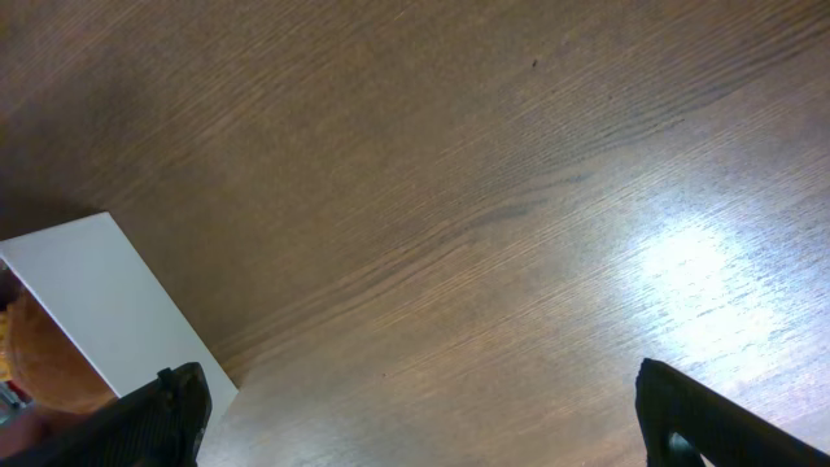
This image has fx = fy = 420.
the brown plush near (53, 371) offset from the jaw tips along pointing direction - 16.0 cm.
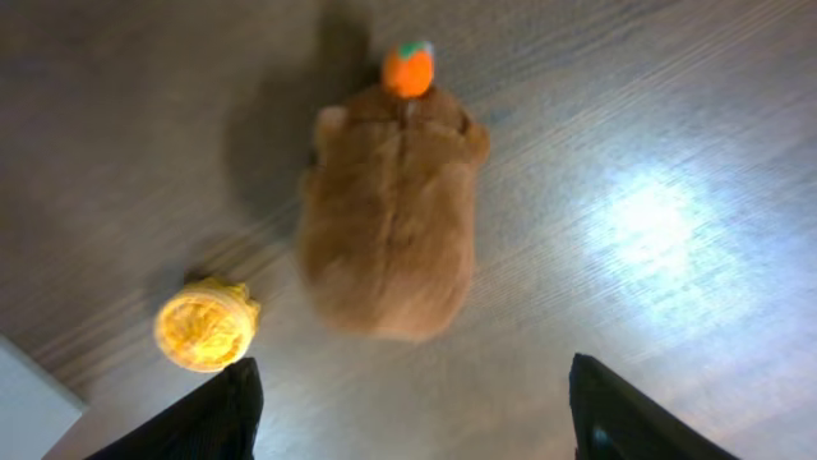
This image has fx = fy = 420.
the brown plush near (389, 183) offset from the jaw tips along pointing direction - 7.2 cm.
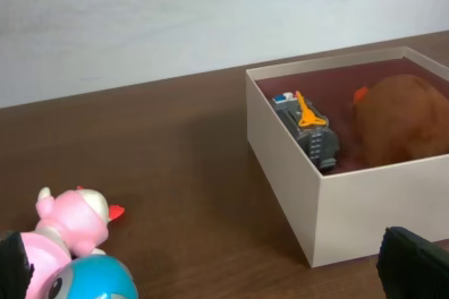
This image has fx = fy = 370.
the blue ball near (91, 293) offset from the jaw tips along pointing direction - 8.0 cm.
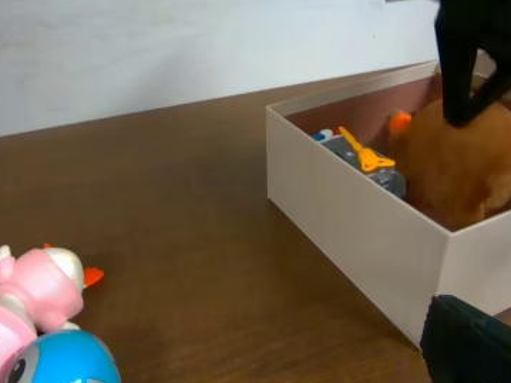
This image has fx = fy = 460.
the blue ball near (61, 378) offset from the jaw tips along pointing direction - 8.1 cm.
